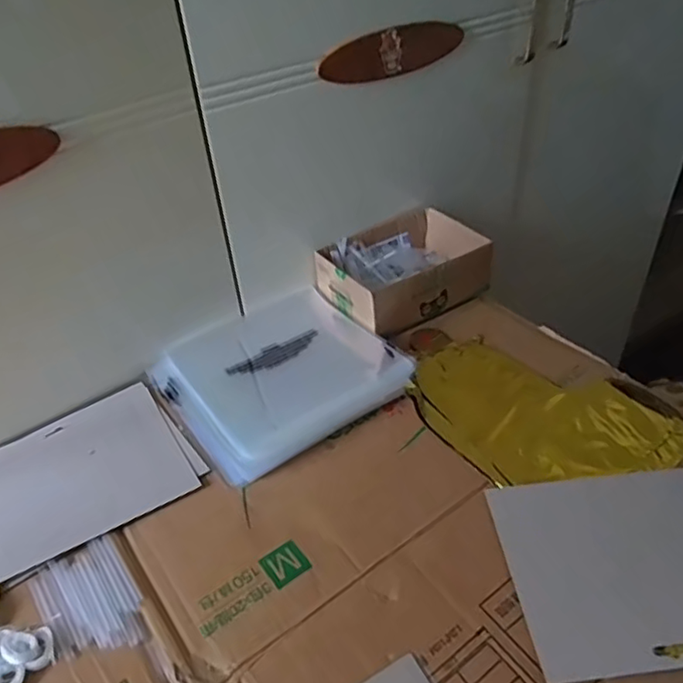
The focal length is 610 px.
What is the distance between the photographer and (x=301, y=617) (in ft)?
1.544

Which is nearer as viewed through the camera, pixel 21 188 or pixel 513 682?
pixel 513 682

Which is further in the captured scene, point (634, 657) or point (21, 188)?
point (21, 188)

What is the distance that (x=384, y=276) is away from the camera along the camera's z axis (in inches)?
30.50

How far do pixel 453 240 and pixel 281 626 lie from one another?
0.524 meters

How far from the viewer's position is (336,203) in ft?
2.670

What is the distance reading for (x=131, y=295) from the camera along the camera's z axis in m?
0.731

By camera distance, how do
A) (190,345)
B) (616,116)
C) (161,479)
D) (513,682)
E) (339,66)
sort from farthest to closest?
(616,116)
(190,345)
(339,66)
(161,479)
(513,682)

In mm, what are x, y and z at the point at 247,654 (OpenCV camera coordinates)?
(-70, 233, 452)

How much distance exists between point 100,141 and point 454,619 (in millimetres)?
594

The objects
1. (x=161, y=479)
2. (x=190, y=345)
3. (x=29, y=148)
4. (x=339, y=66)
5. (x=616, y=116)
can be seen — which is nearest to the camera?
(x=29, y=148)

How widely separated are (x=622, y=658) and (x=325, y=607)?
0.961 feet

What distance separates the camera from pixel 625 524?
1.837ft

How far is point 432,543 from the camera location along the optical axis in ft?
1.677

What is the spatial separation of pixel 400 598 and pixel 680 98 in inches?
47.45

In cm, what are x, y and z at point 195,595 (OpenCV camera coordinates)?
(-11.8, 20.6, 49.2)

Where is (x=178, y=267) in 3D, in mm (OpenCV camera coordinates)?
(-195, -89, 738)

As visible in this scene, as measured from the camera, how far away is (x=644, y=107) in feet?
4.301

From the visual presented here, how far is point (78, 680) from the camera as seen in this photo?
44.5 cm

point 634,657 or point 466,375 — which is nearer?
point 634,657

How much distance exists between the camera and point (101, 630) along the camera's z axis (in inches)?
18.51

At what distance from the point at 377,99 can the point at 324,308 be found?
0.272m

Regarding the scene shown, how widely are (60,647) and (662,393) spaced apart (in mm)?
1090
